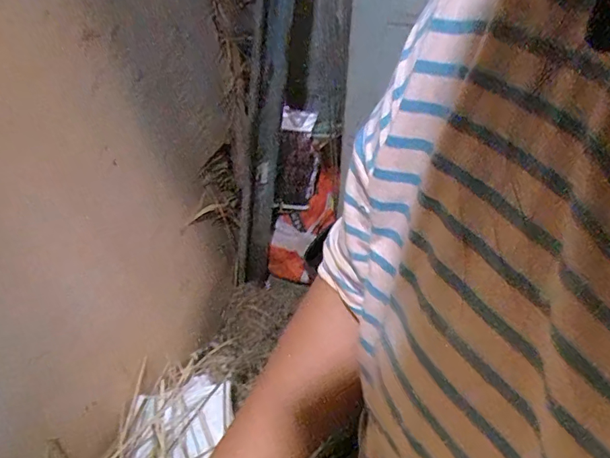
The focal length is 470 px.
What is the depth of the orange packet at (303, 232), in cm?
145.7
